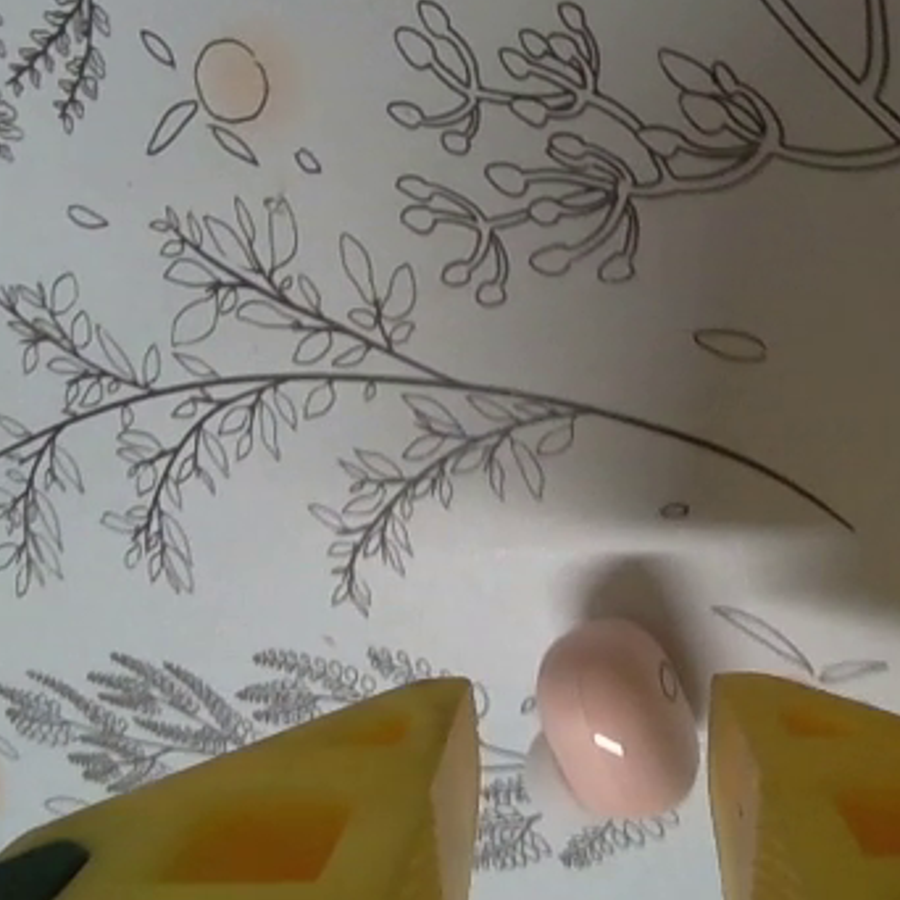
**Let's figure out how wide the loose earbud at 619,717 is. I need it in mm.**
Around 16 millimeters.

**depth of the loose earbud at 619,717
I need it in mm.**
Around 105 millimeters.

